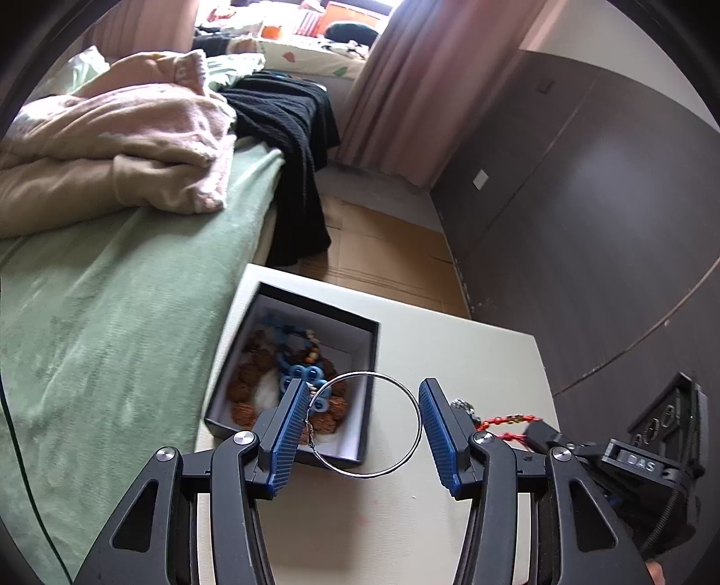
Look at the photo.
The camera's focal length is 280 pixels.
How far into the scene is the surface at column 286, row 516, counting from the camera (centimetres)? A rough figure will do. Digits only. 16
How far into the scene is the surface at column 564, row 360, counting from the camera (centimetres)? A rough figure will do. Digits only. 61
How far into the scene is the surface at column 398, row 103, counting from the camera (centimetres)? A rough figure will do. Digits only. 110
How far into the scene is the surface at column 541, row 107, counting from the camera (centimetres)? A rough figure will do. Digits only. 72
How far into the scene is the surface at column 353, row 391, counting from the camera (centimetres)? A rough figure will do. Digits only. 22
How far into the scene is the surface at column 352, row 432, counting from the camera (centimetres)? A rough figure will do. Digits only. 19
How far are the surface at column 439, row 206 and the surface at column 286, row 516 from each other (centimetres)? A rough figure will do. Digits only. 160
